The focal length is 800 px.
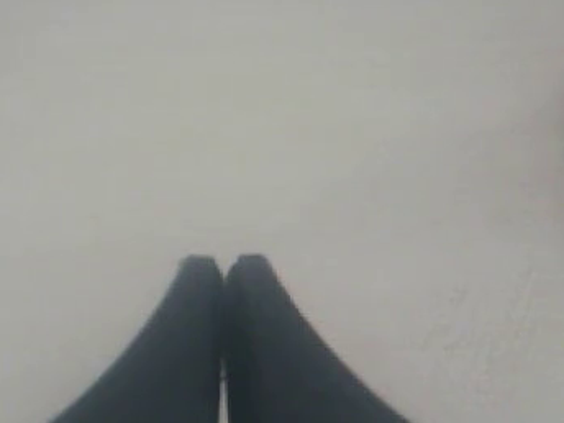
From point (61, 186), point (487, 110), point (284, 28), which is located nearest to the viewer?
point (61, 186)

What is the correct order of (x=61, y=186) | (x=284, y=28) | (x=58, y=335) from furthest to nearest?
(x=284, y=28) > (x=61, y=186) > (x=58, y=335)

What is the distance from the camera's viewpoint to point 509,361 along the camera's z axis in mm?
338

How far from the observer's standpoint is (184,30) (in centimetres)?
54.1

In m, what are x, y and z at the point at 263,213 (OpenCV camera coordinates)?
(-0.009, 0.001, 0.398)

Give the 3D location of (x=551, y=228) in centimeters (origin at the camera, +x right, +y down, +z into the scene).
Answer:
(12.8, 0.7, 40.1)

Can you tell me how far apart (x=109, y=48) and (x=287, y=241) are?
0.701 ft

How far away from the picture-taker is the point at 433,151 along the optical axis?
445 millimetres

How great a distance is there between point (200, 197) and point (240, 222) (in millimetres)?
27

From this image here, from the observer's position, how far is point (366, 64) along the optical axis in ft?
1.689

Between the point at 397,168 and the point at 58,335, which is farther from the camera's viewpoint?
the point at 397,168

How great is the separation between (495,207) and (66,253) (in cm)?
21.0

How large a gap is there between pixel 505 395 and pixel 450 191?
122 millimetres

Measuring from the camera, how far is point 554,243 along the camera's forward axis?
1.288ft

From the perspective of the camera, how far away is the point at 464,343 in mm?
344

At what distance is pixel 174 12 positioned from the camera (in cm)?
56.1

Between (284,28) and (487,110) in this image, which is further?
(284,28)

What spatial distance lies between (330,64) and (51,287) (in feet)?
0.791

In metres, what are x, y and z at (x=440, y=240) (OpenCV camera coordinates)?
(0.074, 0.013, 0.390)

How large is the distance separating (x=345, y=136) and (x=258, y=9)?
0.167 metres

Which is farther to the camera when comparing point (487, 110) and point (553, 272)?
point (487, 110)

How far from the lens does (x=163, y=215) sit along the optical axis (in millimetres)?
394

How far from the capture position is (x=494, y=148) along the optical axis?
1.473 ft
